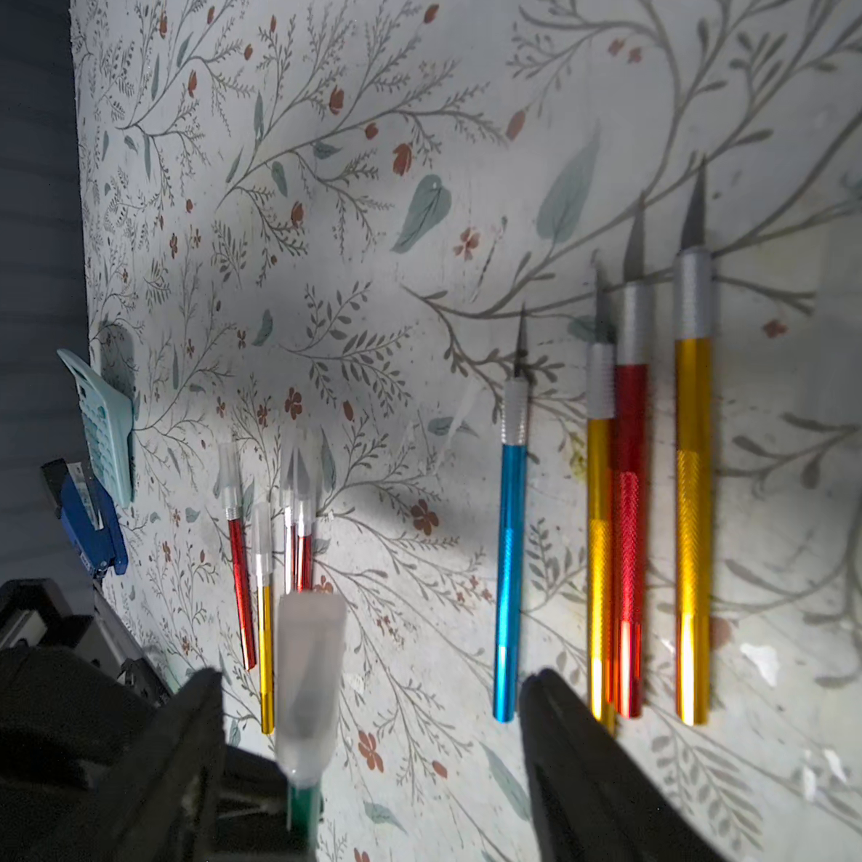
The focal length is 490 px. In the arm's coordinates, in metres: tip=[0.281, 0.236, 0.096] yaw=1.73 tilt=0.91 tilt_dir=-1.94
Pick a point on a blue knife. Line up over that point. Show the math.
Blue knife: at (512, 565)
Where the gripper would land: (586, 583)
Gap right in the picture: about -0.022 m
Gap up in the picture: about 0.001 m
Picture right, in the arm's axes = (cos(yaw), sin(yaw)) = (cos(1.73), sin(1.73)) = (-0.159, 0.987)
Picture up, in the arm's axes = (-sin(yaw), cos(yaw)) = (-0.987, -0.159)
Move = gap right * picture right + gap up * picture up = -0.022 * (-0.159, 0.987) + 0.001 * (-0.987, -0.159) = (0.003, -0.022) m
Goal = tip + move = (0.281, 0.236) + (0.003, -0.022) = (0.284, 0.214) m
Distance to move = sqrt(0.003^2 + (-0.022)^2) = 0.022 m
Lined up to begin with (within 0.02 m)? 0.022 >= 0.02, so no
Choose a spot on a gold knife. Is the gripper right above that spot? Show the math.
Gold knife: at (597, 550)
Where the gripper would land: (586, 583)
Gap right in the picture: about 0.007 m
Gap up in the picture: about 0.013 m
Picture right, in the arm's axes = (cos(yaw), sin(yaw)) = (cos(1.73), sin(1.73)) = (-0.159, 0.987)
Picture up, in the arm's axes = (-sin(yaw), cos(yaw)) = (-0.987, -0.159)
Move = gap right * picture right + gap up * picture up = 0.007 * (-0.159, 0.987) + 0.013 * (-0.987, -0.159) = (-0.014, 0.005) m
Goal = tip + move = (0.281, 0.236) + (-0.014, 0.005) = (0.267, 0.241) m
Distance to move = sqrt((-0.014)^2 + 0.005^2) = 0.015 m
Lined up (within 0.02 m)? 0.015 < 0.02, so yes
